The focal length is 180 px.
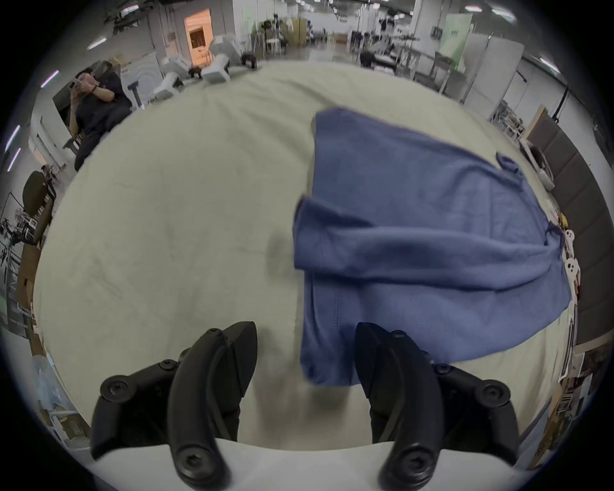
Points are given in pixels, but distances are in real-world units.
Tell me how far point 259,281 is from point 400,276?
0.119m

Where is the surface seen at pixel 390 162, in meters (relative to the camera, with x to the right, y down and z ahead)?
(0.093, -0.094, 0.175)

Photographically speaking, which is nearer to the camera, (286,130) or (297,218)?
(297,218)

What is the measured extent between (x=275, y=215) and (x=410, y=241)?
11.6cm

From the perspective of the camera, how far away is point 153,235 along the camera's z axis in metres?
0.125

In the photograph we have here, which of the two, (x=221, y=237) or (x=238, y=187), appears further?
(x=238, y=187)

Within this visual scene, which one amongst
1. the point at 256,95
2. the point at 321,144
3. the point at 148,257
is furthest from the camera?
the point at 256,95

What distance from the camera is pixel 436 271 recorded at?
5.71 inches

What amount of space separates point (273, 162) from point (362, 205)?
0.321 ft

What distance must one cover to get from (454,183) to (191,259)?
28.8 centimetres

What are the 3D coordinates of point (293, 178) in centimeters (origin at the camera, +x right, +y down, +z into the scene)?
(-1.2, -6.0, 15.3)

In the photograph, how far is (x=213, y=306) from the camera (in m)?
0.104

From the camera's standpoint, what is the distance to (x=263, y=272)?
0.382 ft

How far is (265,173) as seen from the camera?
0.510ft

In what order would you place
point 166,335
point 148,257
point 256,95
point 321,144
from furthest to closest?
point 256,95
point 321,144
point 148,257
point 166,335

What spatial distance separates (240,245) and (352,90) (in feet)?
1.294

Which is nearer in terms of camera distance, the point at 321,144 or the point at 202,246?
the point at 202,246

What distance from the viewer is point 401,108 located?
0.859ft

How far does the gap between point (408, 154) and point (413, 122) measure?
0.429ft

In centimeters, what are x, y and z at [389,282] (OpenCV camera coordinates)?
(7.2, 3.2, 14.7)

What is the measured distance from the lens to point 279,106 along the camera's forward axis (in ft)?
0.737

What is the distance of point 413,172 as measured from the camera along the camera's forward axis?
17.3 centimetres

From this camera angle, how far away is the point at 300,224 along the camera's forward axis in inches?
5.76
